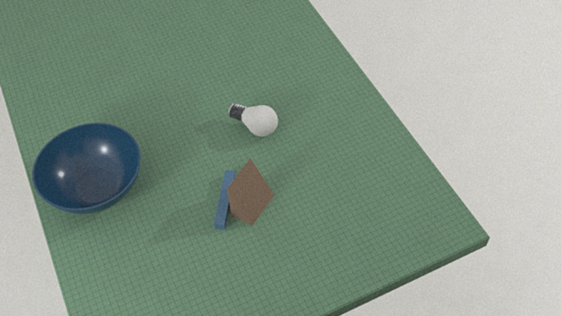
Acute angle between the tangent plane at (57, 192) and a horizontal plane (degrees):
47
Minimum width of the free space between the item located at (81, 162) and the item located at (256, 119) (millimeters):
160
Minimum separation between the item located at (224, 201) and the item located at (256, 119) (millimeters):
76
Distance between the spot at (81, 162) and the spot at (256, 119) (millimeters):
290
